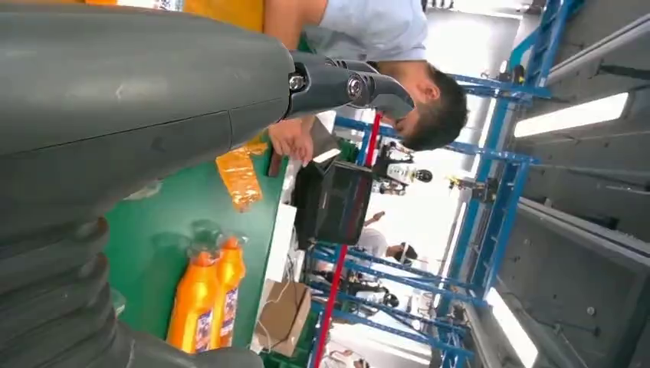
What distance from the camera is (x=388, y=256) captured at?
9.647ft

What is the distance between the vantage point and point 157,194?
493mm
